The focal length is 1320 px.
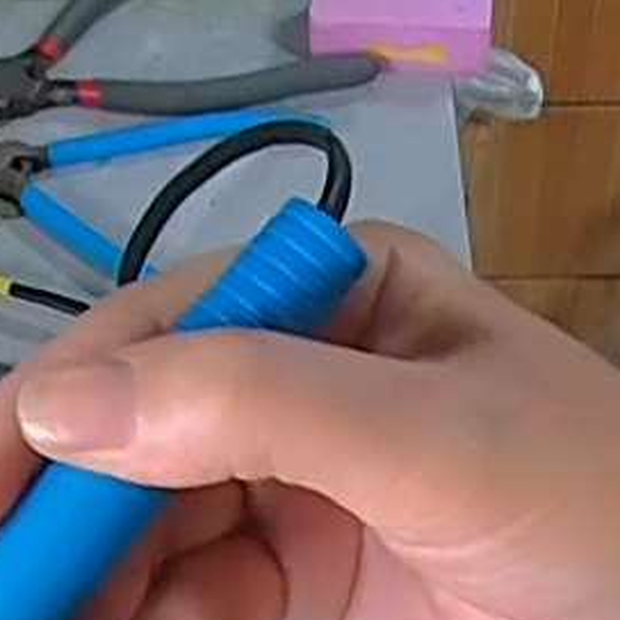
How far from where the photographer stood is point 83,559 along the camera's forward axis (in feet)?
0.658

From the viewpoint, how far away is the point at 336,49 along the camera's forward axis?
540mm

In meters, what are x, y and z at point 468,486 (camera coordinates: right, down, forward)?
(0.023, 0.025, 0.195)

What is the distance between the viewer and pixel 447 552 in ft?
0.658

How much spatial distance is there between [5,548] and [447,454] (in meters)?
0.066

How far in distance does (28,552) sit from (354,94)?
1.185ft

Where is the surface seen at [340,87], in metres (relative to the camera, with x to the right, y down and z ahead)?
(0.013, -0.091, 0.533)

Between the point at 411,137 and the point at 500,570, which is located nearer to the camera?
the point at 500,570

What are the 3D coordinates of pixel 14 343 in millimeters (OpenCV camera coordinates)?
(-99, 11, 444)

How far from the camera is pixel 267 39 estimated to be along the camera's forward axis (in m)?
0.562

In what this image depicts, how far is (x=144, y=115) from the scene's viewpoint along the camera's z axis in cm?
52.8

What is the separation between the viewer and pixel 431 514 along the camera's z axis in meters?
0.196

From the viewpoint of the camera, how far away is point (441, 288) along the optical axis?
0.730 ft

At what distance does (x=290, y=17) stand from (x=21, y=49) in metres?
0.120

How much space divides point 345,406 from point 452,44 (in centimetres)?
36.6

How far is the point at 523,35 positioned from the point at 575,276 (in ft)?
0.665

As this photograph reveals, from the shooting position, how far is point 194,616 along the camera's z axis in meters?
0.220

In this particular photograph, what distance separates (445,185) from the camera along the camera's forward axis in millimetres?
503

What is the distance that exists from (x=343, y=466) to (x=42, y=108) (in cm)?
36.9

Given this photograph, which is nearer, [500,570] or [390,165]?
[500,570]
